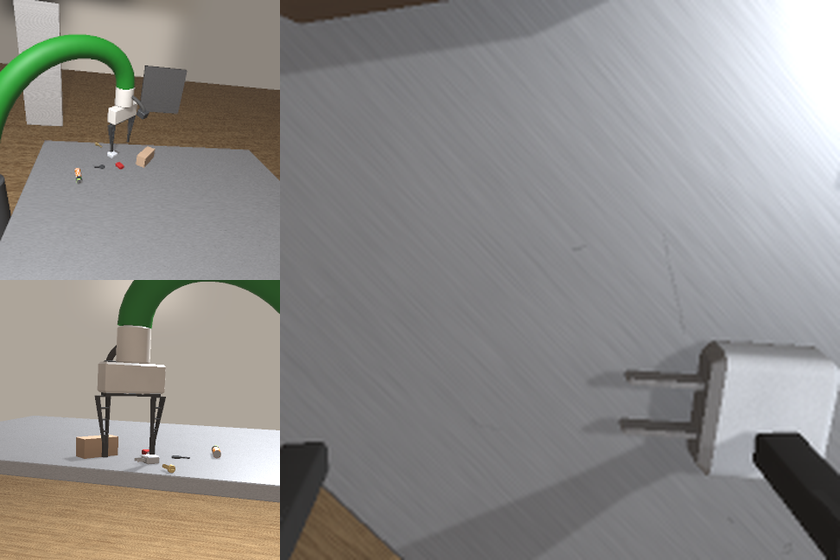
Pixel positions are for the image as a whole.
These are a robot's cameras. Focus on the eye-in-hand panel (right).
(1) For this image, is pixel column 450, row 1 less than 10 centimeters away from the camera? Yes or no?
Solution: No
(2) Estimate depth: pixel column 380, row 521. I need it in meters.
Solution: 0.193 meters
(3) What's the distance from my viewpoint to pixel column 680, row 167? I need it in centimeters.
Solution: 17.9 centimeters
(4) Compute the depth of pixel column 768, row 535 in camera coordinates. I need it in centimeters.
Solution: 20.2 centimeters
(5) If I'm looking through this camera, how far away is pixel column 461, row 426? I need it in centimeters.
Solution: 18.9 centimeters
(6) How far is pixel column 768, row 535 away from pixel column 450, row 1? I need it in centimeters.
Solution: 15.6 centimeters
